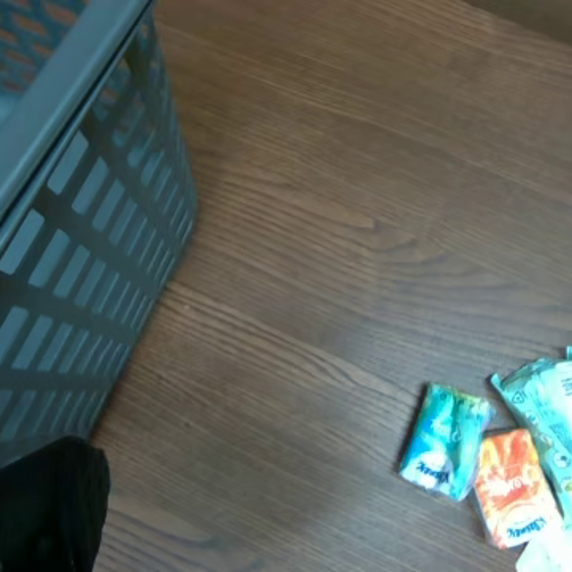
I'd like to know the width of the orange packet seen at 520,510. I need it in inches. ~2.1 in
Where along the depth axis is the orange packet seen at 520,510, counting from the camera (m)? ~0.373 m
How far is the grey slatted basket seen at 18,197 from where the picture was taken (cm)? ~16.2 cm
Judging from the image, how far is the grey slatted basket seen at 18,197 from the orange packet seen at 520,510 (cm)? ~36.6 cm
